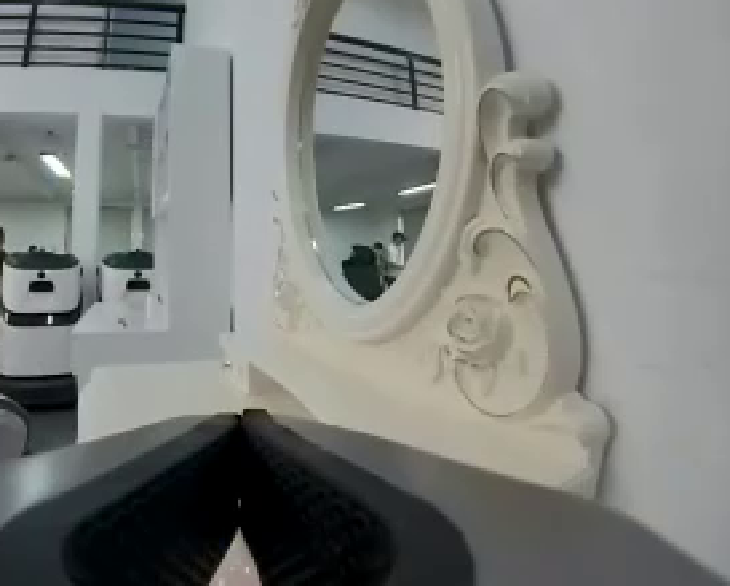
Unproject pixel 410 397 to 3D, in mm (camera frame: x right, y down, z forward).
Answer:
(55, 122, 496)

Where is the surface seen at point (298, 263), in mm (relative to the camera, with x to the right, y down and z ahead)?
(-122, -53, 749)

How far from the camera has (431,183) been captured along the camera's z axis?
48.3 centimetres

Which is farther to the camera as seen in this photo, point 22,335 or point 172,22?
point 172,22

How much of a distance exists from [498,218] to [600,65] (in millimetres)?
158

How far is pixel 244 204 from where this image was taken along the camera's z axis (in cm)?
125.1

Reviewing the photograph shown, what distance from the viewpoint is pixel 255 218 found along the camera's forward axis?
1160 mm

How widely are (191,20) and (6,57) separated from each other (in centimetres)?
178.8

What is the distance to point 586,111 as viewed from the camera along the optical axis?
32.7 centimetres

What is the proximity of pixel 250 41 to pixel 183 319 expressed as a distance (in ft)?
3.34

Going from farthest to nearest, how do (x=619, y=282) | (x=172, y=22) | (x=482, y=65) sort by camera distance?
(x=172, y=22)
(x=482, y=65)
(x=619, y=282)

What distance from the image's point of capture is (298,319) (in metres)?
0.78

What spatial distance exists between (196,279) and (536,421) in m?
1.26

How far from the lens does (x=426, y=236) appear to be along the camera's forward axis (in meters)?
0.44

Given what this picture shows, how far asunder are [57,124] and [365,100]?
11.482 feet

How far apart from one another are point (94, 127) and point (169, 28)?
1255mm

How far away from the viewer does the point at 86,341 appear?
3.860ft

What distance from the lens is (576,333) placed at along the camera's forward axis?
13.60 inches

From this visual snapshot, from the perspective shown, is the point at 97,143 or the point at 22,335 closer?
the point at 22,335

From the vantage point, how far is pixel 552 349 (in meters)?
0.34

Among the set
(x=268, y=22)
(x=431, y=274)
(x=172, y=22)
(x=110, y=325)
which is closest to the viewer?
(x=431, y=274)

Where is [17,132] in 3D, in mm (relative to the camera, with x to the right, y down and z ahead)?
(-3225, -1443, 2671)

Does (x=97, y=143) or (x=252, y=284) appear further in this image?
(x=97, y=143)
